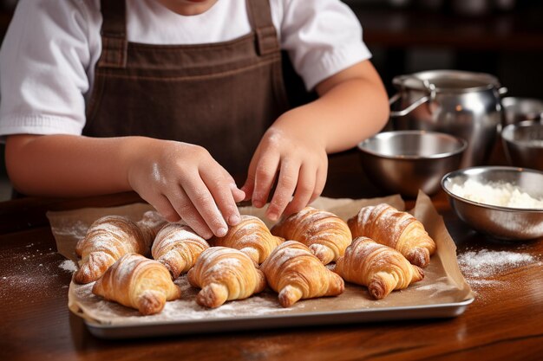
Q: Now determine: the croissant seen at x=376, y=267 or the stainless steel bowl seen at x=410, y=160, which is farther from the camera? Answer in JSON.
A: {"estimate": "stainless steel bowl"}
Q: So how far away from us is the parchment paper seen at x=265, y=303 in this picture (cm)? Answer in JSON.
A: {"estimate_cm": 115.1}
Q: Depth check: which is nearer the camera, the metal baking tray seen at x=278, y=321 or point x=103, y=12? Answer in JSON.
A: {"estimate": "metal baking tray seen at x=278, y=321"}
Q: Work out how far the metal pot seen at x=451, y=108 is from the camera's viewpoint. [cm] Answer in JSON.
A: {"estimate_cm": 158.0}
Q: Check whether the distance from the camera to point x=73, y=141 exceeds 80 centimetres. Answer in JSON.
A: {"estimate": true}
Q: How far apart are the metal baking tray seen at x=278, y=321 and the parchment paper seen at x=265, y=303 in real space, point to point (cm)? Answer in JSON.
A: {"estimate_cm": 5.4}
